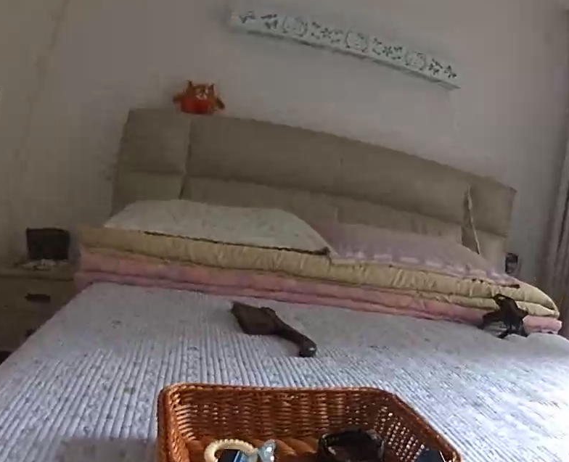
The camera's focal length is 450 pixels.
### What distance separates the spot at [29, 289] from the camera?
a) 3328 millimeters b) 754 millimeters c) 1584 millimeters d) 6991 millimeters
c)

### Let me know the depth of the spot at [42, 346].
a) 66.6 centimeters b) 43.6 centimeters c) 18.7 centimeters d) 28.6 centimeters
a)

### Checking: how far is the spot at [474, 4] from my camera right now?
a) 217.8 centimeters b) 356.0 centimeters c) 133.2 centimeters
a)

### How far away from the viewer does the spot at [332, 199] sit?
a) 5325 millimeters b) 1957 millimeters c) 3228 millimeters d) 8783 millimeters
b)

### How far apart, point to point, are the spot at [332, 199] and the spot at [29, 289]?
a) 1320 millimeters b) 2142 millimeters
a)

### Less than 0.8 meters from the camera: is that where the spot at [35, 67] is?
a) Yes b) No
b)

